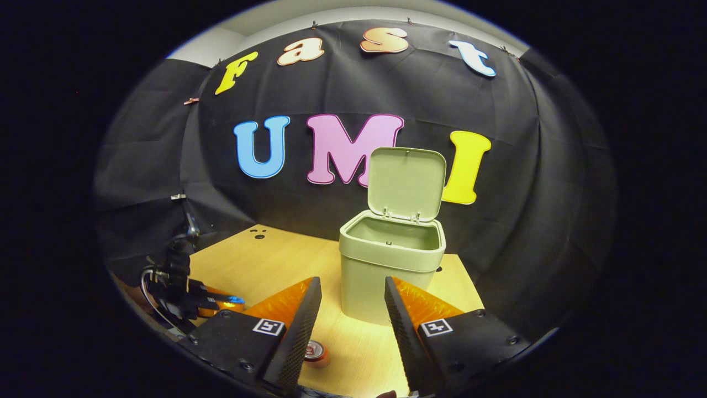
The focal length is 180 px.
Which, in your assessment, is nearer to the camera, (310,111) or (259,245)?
(310,111)

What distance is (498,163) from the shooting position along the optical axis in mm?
466

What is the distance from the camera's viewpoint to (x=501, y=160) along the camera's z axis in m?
0.456

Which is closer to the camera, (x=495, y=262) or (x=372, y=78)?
(x=372, y=78)

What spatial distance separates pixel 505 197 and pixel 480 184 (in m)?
0.143

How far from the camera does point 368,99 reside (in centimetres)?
50.9

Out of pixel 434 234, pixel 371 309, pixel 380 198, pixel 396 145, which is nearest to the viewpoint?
pixel 371 309

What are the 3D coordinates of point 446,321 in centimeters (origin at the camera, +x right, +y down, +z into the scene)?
(4.8, 7.0, 6.3)

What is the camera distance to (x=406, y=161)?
0.405 meters

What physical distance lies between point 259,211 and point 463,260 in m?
1.032

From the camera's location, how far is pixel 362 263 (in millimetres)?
298

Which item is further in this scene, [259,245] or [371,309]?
[259,245]

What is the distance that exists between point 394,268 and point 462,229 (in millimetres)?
500

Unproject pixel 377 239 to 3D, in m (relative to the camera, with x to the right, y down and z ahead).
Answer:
(0.070, 0.116, 0.511)

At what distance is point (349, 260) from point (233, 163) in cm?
75.4

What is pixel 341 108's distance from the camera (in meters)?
0.541

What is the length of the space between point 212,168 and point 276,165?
1.380ft

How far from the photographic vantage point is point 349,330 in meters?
0.330

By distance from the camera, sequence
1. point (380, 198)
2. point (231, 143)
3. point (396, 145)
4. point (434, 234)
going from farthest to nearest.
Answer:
point (231, 143), point (396, 145), point (380, 198), point (434, 234)

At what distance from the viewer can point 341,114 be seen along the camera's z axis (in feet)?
1.803

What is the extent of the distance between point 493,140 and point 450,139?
0.180 metres

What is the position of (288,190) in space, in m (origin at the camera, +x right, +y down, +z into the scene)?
(-0.284, -0.069, 0.729)

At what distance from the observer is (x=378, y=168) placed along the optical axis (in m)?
0.442
